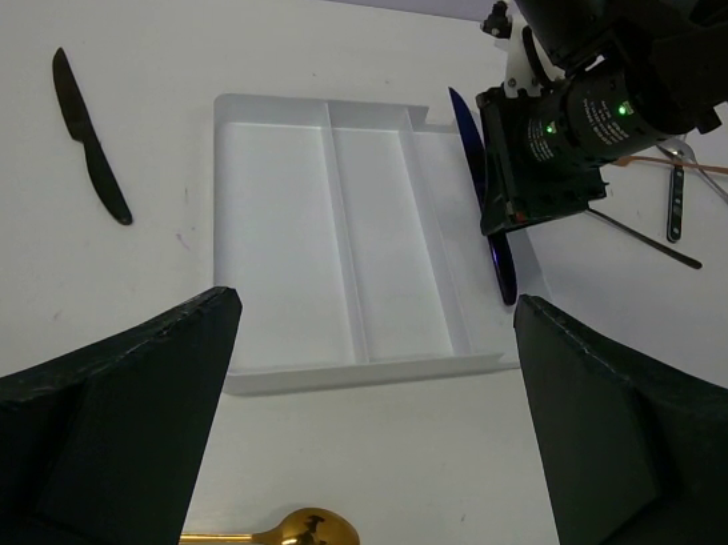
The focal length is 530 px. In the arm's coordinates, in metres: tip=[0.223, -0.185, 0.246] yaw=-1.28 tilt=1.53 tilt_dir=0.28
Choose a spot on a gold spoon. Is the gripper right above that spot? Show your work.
Gold spoon: at (312, 533)
Going straight down, the gripper lands at: (279, 485)
Offset right in the picture ≈ 0.022 m
Offset up in the picture ≈ -0.027 m
Picture right, in the arm's axes = (cos(yaw), sin(yaw)) = (cos(-1.28), sin(-1.28)) = (0.287, -0.958)
Picture up, in the arm's axes = (-sin(yaw), cos(yaw)) = (0.958, 0.287)
Move = offset right × picture right + offset up × picture up = 0.022 × (0.287, -0.958) + (-0.027) × (0.958, 0.287) = (-0.020, -0.029) m
Target = tip + move = (0.223, -0.185) + (-0.020, -0.029) = (0.203, -0.214) m
Distance to move = √((-0.020)² + (-0.029)²) = 0.035 m
Lined up (within 0.02 m)? 0.035 ≥ 0.02, so no
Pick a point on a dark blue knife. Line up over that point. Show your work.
Dark blue knife: at (506, 268)
Going straight down, the gripper lands at: (279, 485)
Offset right in the picture ≈ 0.160 m
Offset up in the picture ≈ 0.176 m
Picture right, in the arm's axes = (cos(yaw), sin(yaw)) = (cos(-1.28), sin(-1.28)) = (0.287, -0.958)
Picture up, in the arm's axes = (-sin(yaw), cos(yaw)) = (0.958, 0.287)
Move = offset right × picture right + offset up × picture up = 0.160 × (0.287, -0.958) + 0.176 × (0.958, 0.287) = (0.215, -0.103) m
Target = tip + move = (0.223, -0.185) + (0.215, -0.103) = (0.438, -0.288) m
Distance to move = √(0.215² + (-0.103)²) = 0.238 m
Lined up already (within 0.02 m)? 0.238 ≥ 0.02, so no
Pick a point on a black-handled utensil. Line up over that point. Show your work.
Black-handled utensil: at (76, 115)
Going straight down, the gripper lands at: (279, 485)
Offset right in the picture ≈ -0.214 m
Offset up in the picture ≈ 0.279 m
Picture right, in the arm's axes = (cos(yaw), sin(yaw)) = (cos(-1.28), sin(-1.28)) = (0.287, -0.958)
Picture up, in the arm's axes = (-sin(yaw), cos(yaw)) = (0.958, 0.287)
Move = offset right × picture right + offset up × picture up = -0.214 × (0.287, -0.958) + 0.279 × (0.958, 0.287) = (0.206, 0.285) m
Target = tip + move = (0.223, -0.185) + (0.206, 0.285) = (0.429, 0.100) m
Distance to move = √(0.206² + 0.285²) = 0.352 m
Lined up already (within 0.02 m)? 0.352 ≥ 0.02, so no
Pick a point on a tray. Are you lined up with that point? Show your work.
Tray: at (351, 248)
Going straight down, the gripper lands at: (279, 485)
Offset right in the picture ≈ 0.032 m
Offset up in the picture ≈ 0.187 m
Picture right, in the arm's axes = (cos(yaw), sin(yaw)) = (cos(-1.28), sin(-1.28)) = (0.287, -0.958)
Picture up, in the arm's axes = (-sin(yaw), cos(yaw)) = (0.958, 0.287)
Move = offset right × picture right + offset up × picture up = 0.032 × (0.287, -0.958) + 0.187 × (0.958, 0.287) = (0.188, 0.023) m
Target = tip + move = (0.223, -0.185) + (0.188, 0.023) = (0.411, -0.162) m
Distance to move = √(0.188² + 0.023²) = 0.189 m
Lined up (within 0.02 m)? 0.189 ≥ 0.02, so no
